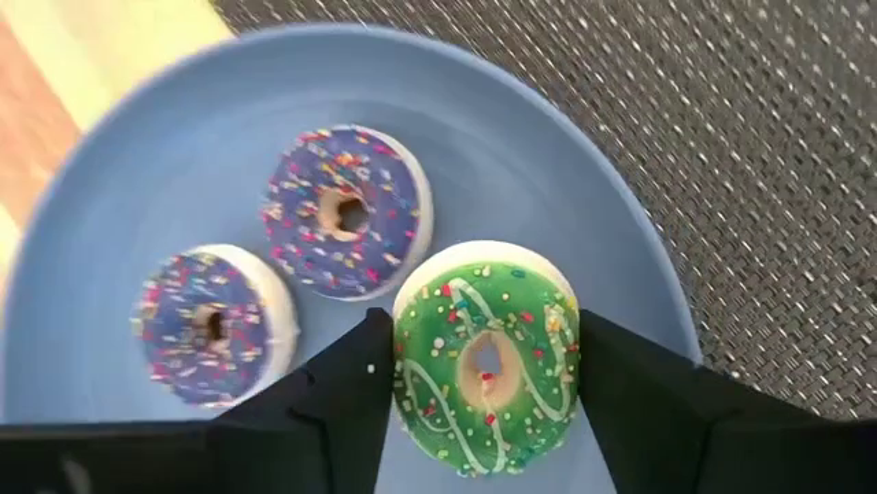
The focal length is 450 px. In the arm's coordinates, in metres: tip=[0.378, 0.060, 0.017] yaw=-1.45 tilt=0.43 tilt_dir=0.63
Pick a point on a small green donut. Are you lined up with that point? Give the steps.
Small green donut: at (485, 295)
Spot straight below the gripper: (481, 326)
Error right in the image ≈ 0.003 m
Error up in the image ≈ 0.008 m
Image right, in the arm's axes = (cos(yaw), sin(yaw)) = (cos(-1.45), sin(-1.45)) = (0.121, -0.993)
Image up, in the arm's axes = (-sin(yaw), cos(yaw)) = (0.993, 0.121)
Move = error right × image right + error up × image up = 0.003 × (0.121, -0.993) + 0.008 × (0.993, 0.121) = (0.008, -0.002) m
Target = tip + move = (0.378, 0.060) + (0.008, -0.002) = (0.386, 0.058) m
Distance to move = √(0.008² + (-0.002)²) = 0.008 m
Lined up (within 0.02 m)? 0.008 < 0.02, so yes
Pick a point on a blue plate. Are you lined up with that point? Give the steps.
Blue plate: at (156, 190)
Spot straight below the gripper: (481, 326)
Error right in the image ≈ -0.105 m
Error up in the image ≈ 0.038 m
Image right, in the arm's axes = (cos(yaw), sin(yaw)) = (cos(-1.45), sin(-1.45)) = (0.121, -0.993)
Image up, in the arm's axes = (-sin(yaw), cos(yaw)) = (0.993, 0.121)
Move = error right × image right + error up × image up = -0.105 × (0.121, -0.993) + 0.038 × (0.993, 0.121) = (0.025, 0.109) m
Target = tip + move = (0.378, 0.060) + (0.025, 0.109) = (0.403, 0.169) m
Distance to move = √(0.025² + 0.109²) = 0.112 m
Lined up (within 0.02 m)? 0.112 ≥ 0.02, so no
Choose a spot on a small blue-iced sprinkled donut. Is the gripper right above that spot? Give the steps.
Small blue-iced sprinkled donut: at (348, 166)
Spot straight below the gripper: (481, 326)
Error right in the image ≈ -0.036 m
Error up in the image ≈ 0.041 m
Image right, in the arm's axes = (cos(yaw), sin(yaw)) = (cos(-1.45), sin(-1.45)) = (0.121, -0.993)
Image up, in the arm's axes = (-sin(yaw), cos(yaw)) = (0.993, 0.121)
Move = error right × image right + error up × image up = -0.036 × (0.121, -0.993) + 0.041 × (0.993, 0.121) = (0.036, 0.041) m
Target = tip + move = (0.378, 0.060) + (0.036, 0.041) = (0.414, 0.101) m
Distance to move = √(0.036² + 0.041²) = 0.055 m
Lined up (within 0.02 m)? 0.055 ≥ 0.02, so no
